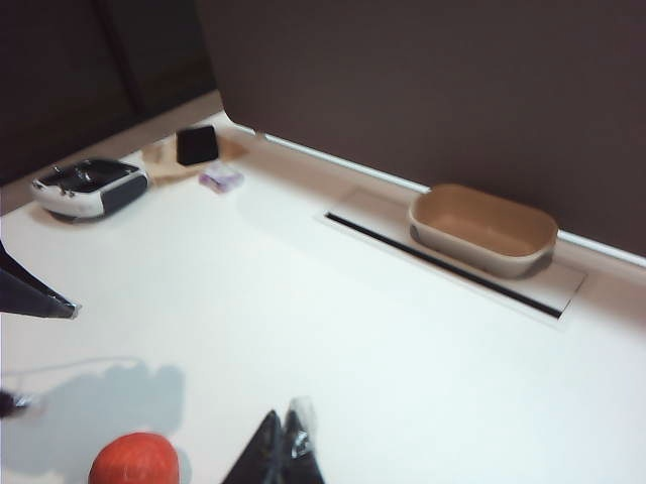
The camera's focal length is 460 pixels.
### Estimate depth: the spot at pixel (303, 213). Answer in m. Digits only.
0.76

### Find the paper lunchbox. Give the pixel, then the depth in m. It may not be in the frame, in which case answer not visible.
(481, 229), 0.66 meters

### Range to the spot at pixel (127, 65) (m)? Digits only.
2.94

### Find an orange. Give the pixel, then the depth in m. It may not be in the frame, in which case answer not visible.
(133, 461), 0.38 meters

